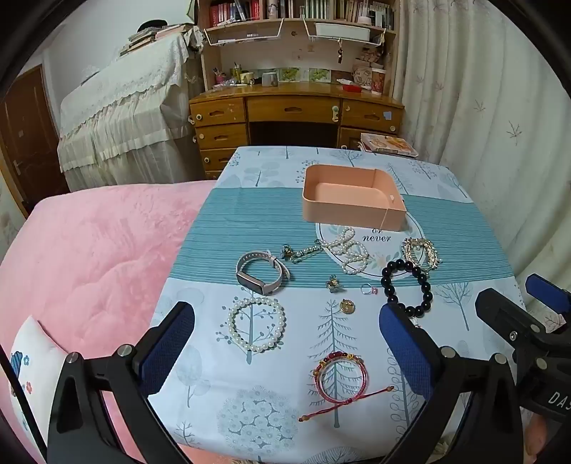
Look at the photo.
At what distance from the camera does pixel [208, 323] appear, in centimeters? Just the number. 25.7
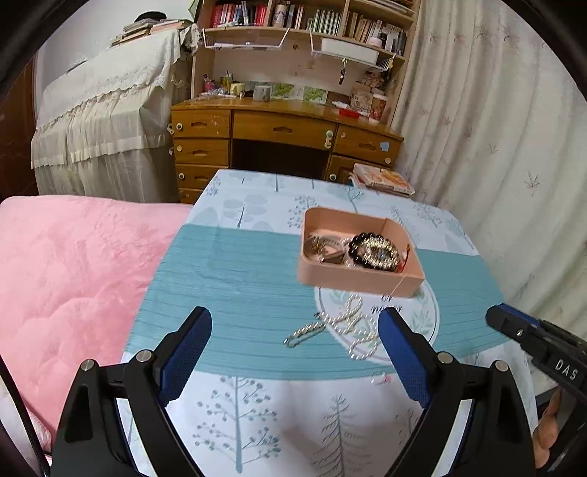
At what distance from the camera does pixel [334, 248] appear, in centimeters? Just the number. 35.6
